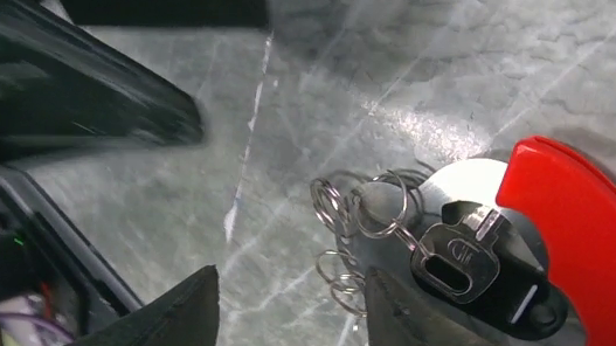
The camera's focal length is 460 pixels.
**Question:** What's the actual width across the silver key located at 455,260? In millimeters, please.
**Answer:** 25 millimeters

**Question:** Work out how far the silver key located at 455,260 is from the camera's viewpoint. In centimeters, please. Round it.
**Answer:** 14 centimeters

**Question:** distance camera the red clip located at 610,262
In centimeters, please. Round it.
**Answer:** 11 centimeters

